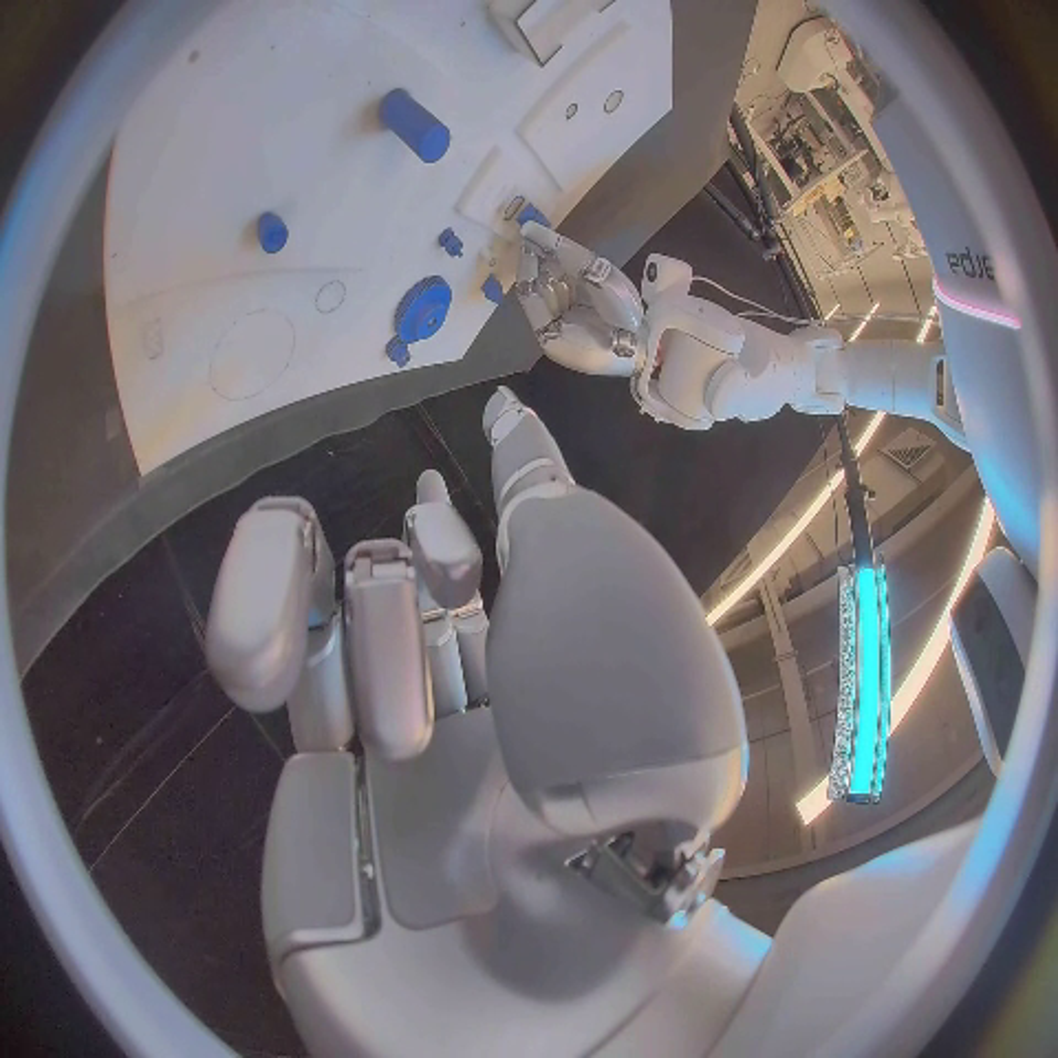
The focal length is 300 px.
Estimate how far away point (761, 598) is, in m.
2.38
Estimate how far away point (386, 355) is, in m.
0.28
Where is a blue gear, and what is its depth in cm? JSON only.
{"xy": [419, 314], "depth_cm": 23.8}
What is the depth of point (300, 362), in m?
0.18
